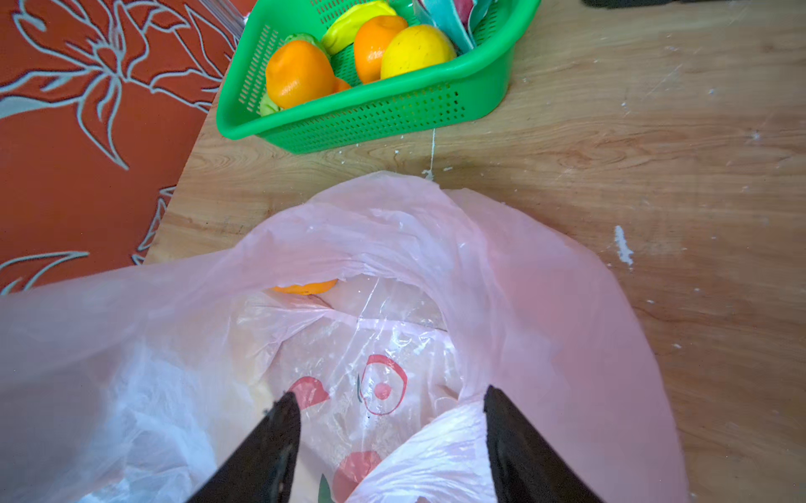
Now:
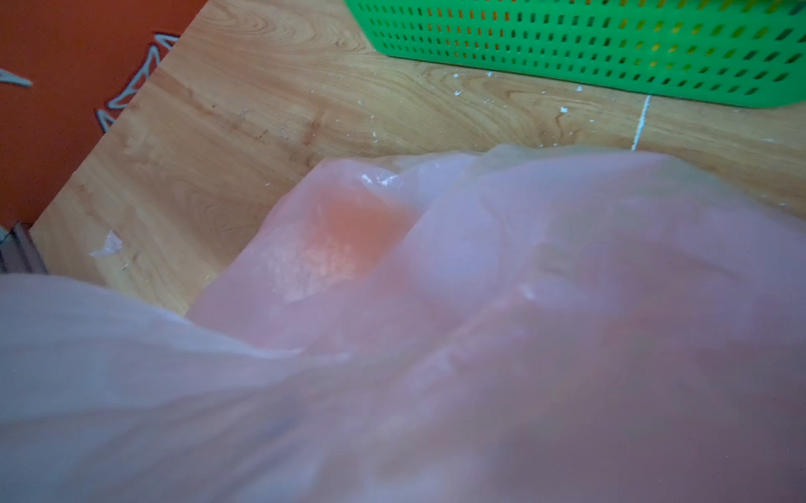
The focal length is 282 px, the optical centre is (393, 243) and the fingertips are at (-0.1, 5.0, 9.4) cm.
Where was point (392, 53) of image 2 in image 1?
[301, 153]
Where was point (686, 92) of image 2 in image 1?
[442, 123]
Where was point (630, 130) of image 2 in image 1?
[429, 151]
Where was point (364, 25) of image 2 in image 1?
[279, 146]
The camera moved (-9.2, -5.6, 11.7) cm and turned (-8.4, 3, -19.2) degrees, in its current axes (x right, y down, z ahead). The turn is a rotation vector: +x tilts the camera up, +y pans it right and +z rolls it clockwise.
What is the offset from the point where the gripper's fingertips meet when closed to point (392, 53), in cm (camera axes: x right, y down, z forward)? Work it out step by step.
Match in image 1: (301, 153)
Lens distortion: small
Corrected for the turn = (301, 153) rotated by (8.4, -3, 19.2) degrees = (323, 73)
Disparity in x = 323 − 392 = -69 px
Pixels from centre = 323 − 393 = -70 px
Depth = (focal length × move right − pixels from centre × move ahead) ÷ disparity = (282 × (-9.2) − (-70) × 11.7) ÷ (-69) = (-2594.4 − (-819)) ÷ (-69) = -1775.4 ÷ (-69) = 25.7 cm
Right of the camera ≈ -0.1 cm
Down from the camera ≈ -16.2 cm
From the fingertips = (right, down, depth) − fingertips = (-0.1, -16.2, 25.7) − (-0.1, 5.0, 9.4) = (0.0, -21.2, 16.3) cm
Between the fingers? no
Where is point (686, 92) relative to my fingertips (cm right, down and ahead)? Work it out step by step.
Match in image 1: (442, 123)
Lens distortion: small
Corrected for the turn = (442, 123) rotated by (8.4, -3, 19.2) degrees = (476, 96)
Disparity in x = 476 − 686 = -210 px
Pixels from centre = 476 − 393 = 83 px
Depth = (focal length × move right − pixels from centre × move ahead) ÷ disparity = (282 × (-9.2) − 83 × 11.7) ÷ (-210) = (-2594.4 − 971.1) ÷ (-210) = -3565.5 ÷ (-210) = 17.0 cm
Right of the camera ≈ 17.7 cm
Down from the camera ≈ -8.5 cm
From the fingertips = (right, down, depth) − fingertips = (17.7, -8.5, 17.0) − (-0.1, 5.0, 9.4) = (17.8, -13.5, 7.6) cm
Between the fingers? no
